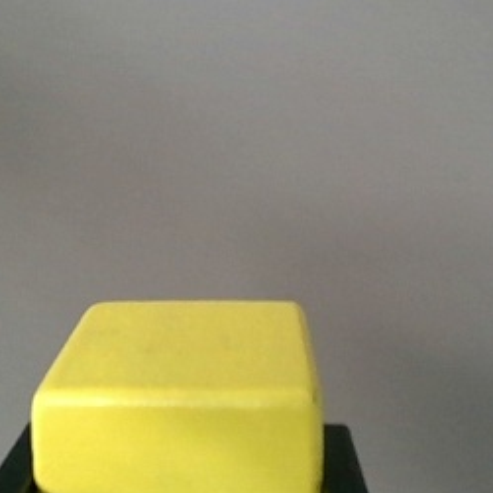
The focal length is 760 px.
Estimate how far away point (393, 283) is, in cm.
40.6
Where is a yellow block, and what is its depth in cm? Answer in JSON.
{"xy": [173, 407], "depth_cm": 12.6}
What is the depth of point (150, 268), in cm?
42.8
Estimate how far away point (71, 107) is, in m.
0.417
